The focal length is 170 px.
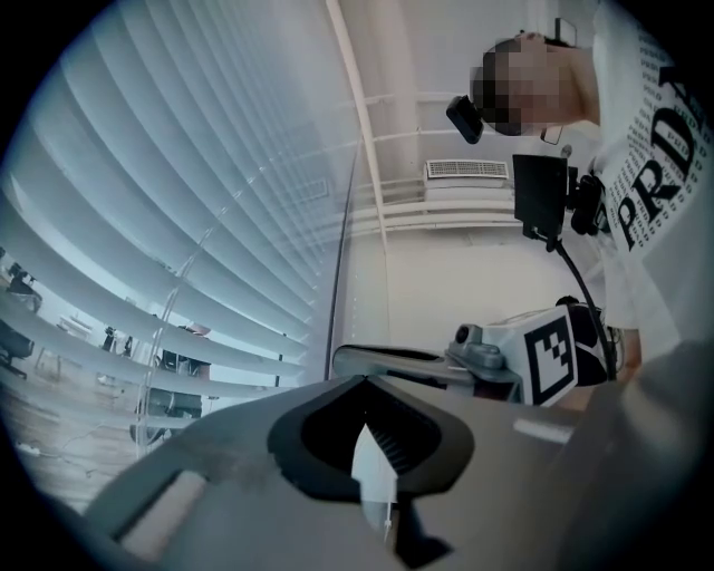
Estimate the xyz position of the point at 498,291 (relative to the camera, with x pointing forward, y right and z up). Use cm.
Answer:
(138.1, 137.7, -3.5)

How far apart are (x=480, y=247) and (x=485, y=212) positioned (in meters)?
0.41

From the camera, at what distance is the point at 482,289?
4.671 ft

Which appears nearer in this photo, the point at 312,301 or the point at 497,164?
the point at 312,301

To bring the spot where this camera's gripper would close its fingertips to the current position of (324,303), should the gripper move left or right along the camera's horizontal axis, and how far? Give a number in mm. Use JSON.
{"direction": "left", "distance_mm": 55}

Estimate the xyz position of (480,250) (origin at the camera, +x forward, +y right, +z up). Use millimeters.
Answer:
(1650, 1387, 431)

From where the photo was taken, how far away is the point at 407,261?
1.74 meters

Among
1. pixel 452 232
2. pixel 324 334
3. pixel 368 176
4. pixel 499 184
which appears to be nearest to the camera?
pixel 324 334

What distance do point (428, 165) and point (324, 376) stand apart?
5.873ft

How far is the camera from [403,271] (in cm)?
167.9

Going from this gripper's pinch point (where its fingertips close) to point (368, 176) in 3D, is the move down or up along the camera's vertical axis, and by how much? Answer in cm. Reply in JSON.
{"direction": "up", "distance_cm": 76.4}

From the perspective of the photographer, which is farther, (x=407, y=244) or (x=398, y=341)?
(x=407, y=244)

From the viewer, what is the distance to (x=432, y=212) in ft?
4.94

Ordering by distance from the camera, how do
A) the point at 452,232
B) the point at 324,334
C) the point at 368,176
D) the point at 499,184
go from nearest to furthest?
the point at 324,334 → the point at 368,176 → the point at 499,184 → the point at 452,232

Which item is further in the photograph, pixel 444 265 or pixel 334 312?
pixel 444 265

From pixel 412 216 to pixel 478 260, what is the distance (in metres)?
0.87

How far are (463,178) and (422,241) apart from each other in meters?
0.80

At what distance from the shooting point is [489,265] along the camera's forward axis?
5.032 feet

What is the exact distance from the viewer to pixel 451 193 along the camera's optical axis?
139.3cm

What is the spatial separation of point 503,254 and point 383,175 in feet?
5.51

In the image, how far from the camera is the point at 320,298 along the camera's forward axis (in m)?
0.23

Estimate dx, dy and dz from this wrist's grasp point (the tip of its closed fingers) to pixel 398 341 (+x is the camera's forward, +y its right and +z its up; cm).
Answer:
(124.2, 33.0, -39.8)

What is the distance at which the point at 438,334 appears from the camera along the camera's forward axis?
4.314 ft

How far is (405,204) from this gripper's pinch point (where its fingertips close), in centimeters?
160.7

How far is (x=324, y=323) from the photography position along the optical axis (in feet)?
0.69

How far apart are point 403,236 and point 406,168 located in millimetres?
803

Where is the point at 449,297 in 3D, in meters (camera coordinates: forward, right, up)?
(1.455, 0.843, -0.085)
